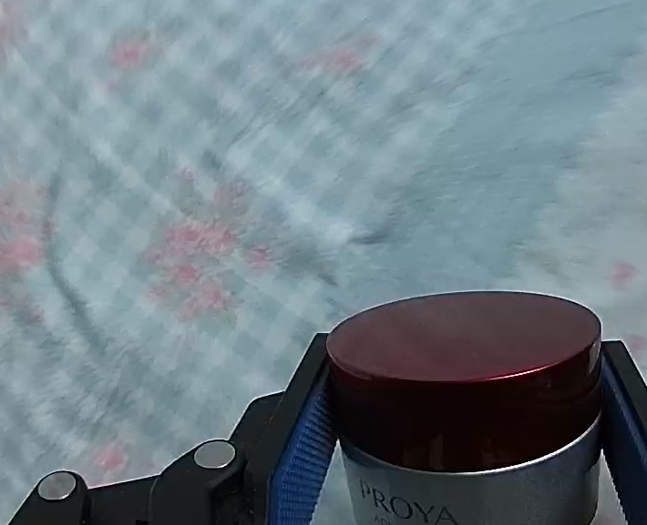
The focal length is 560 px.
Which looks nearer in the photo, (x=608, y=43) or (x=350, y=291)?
(x=350, y=291)

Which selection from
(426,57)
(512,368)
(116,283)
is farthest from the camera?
(426,57)

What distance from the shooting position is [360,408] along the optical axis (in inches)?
3.86

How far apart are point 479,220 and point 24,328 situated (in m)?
0.209

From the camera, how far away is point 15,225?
0.223m

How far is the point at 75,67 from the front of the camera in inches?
9.13

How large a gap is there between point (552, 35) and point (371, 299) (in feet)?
0.539

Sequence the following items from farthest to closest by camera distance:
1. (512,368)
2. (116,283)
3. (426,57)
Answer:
(426,57)
(116,283)
(512,368)

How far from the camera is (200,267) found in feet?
0.756

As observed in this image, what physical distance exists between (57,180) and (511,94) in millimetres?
214

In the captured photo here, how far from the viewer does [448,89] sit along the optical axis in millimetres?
247

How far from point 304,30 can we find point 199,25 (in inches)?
1.97

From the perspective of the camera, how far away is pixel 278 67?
24.1 centimetres

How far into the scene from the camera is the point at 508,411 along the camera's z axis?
0.277 ft

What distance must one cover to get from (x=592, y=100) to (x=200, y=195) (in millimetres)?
195

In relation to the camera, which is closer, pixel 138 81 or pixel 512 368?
pixel 512 368

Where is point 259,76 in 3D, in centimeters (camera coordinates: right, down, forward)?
(-3.1, -8.1, 24.0)

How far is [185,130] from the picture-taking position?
0.770 ft

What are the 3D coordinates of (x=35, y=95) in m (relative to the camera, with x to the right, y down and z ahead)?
(-0.138, -0.071, 0.229)

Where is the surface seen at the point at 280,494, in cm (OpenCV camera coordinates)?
(-0.8, 3.5, 8.1)

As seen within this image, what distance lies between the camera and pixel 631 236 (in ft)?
0.808

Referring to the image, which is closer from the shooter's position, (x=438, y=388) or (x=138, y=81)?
(x=438, y=388)

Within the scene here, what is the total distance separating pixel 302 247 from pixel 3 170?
0.473ft
